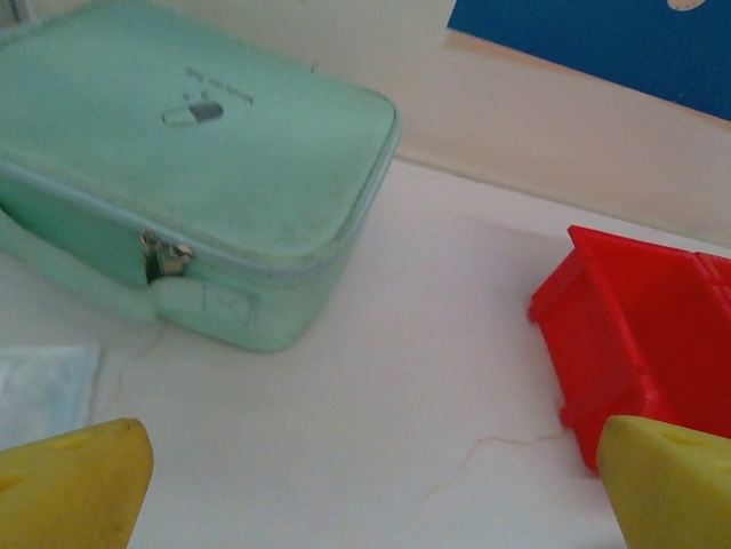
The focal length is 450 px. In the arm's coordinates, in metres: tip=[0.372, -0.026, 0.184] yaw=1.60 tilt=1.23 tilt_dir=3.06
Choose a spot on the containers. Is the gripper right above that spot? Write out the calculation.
Containers: at (650, 332)
Where the gripper would land: below the picture
Offset right in the picture: about 0.288 m
Offset up in the picture: about 0.187 m
Picture right, in the arm's axes = (cos(yaw), sin(yaw)) = (cos(1.60), sin(1.60)) = (-0.029, 1.000)
Picture up, in the arm's axes = (-sin(yaw), cos(yaw)) = (-1.000, -0.029)
Move = offset right * picture right + offset up * picture up = 0.288 * (-0.029, 1.000) + 0.187 * (-1.000, -0.029) = (-0.195, 0.283) m
Goal = tip + move = (0.372, -0.026) + (-0.195, 0.283) = (0.177, 0.257) m
Length of the move = sqrt((-0.195)^2 + 0.283^2) = 0.344 m
Lined up (within 0.02 m)? 0.344 >= 0.02, so no
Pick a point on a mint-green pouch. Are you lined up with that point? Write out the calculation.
Mint-green pouch: at (194, 148)
Where the gripper would land: below the picture
Offset right in the picture: about -0.086 m
Offset up in the picture: about 0.198 m
Picture right, in the arm's axes = (cos(yaw), sin(yaw)) = (cos(1.60), sin(1.60)) = (-0.029, 1.000)
Picture up, in the arm's axes = (-sin(yaw), cos(yaw)) = (-1.000, -0.029)
Move = offset right * picture right + offset up * picture up = -0.086 * (-0.029, 1.000) + 0.198 * (-1.000, -0.029) = (-0.196, -0.092) m
Goal = tip + move = (0.372, -0.026) + (-0.196, -0.092) = (0.176, -0.118) m
Length of the move = sqrt((-0.196)^2 + (-0.092)^2) = 0.217 m
Lined up (within 0.02 m)? 0.217 >= 0.02, so no
